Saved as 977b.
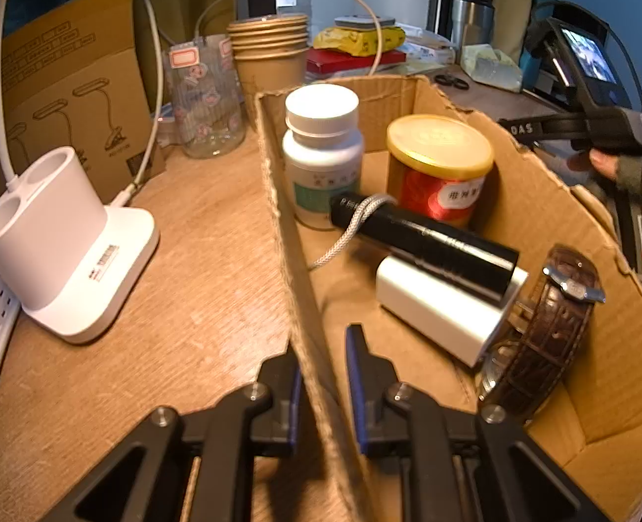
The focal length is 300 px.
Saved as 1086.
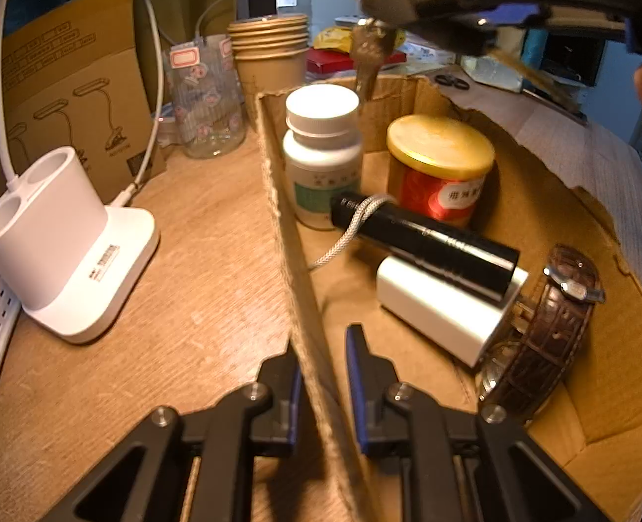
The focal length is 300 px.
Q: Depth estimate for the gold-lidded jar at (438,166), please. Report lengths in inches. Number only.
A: 4.7
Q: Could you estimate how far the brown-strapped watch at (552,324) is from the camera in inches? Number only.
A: 2.9
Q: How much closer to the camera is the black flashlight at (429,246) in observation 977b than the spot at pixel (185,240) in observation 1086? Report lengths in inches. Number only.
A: 2.7
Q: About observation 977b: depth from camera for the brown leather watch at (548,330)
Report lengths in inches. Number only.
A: 3.0
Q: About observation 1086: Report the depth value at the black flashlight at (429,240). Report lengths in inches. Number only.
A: 4.4
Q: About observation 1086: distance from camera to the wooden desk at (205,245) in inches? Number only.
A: 7.0
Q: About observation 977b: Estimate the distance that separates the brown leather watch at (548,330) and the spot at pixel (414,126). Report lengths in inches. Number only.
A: 4.6
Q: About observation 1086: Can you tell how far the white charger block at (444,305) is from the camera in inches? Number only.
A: 4.3
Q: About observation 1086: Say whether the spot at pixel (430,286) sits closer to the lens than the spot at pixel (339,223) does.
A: yes
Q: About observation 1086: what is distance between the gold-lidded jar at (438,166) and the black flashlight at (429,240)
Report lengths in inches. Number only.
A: 1.4
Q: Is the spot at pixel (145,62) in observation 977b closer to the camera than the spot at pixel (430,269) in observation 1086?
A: no
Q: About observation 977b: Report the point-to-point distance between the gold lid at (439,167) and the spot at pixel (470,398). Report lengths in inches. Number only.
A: 4.0
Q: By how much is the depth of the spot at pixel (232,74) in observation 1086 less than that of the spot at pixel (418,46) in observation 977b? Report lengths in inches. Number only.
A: 9.5
